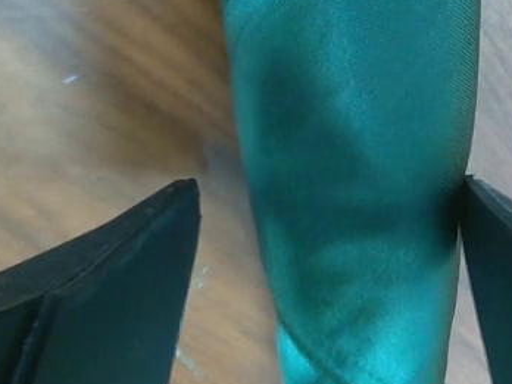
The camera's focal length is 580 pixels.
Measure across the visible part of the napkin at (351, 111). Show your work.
Physical span ≈ 5.2 cm
Edge pixels: (236, 112), (475, 110)
Span in pixels = √((475 - 236)² + (112 - 110)²) = 239 px
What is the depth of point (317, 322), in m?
0.143
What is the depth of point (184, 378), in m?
0.208
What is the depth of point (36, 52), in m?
0.134
